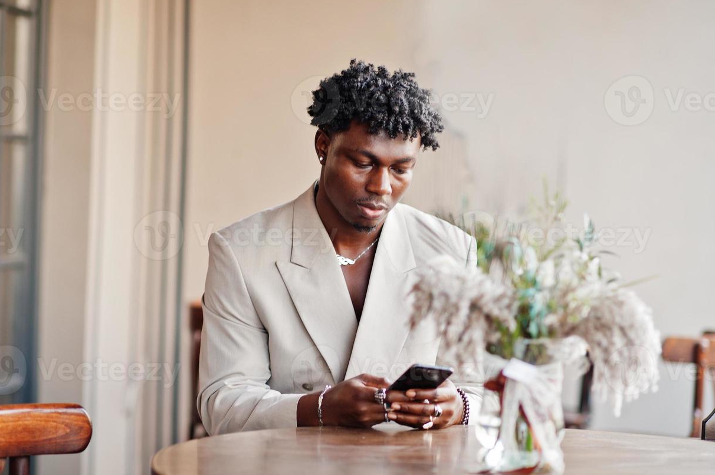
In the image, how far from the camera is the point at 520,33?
489 cm

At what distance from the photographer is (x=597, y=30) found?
15.9 feet

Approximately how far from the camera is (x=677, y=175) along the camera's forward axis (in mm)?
4781

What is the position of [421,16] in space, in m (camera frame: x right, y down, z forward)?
(0.35, -1.21, 4.98)

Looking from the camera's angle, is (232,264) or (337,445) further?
(232,264)

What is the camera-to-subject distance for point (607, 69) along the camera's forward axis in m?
4.83

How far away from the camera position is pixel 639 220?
479cm

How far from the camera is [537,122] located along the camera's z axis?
4.87m

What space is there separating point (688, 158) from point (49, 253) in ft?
10.6

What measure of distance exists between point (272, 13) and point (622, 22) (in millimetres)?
1899

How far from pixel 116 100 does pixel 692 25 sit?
2.98 metres

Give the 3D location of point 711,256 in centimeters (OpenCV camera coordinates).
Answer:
(186, 10, 475)

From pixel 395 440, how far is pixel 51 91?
2575 mm

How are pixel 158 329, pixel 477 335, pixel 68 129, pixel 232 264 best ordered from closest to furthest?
pixel 477 335 < pixel 232 264 < pixel 68 129 < pixel 158 329

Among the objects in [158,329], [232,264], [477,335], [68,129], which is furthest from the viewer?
[158,329]

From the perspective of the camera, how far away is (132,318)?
173 inches

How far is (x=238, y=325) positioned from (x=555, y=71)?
3.22 m

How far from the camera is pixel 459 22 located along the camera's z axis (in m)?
4.94

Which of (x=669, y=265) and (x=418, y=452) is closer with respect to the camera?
(x=418, y=452)

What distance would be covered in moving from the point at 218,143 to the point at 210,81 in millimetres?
349

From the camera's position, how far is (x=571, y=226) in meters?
4.76

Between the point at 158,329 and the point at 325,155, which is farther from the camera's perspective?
the point at 158,329

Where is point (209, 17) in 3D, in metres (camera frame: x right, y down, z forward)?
(-0.83, -1.23, 5.05)
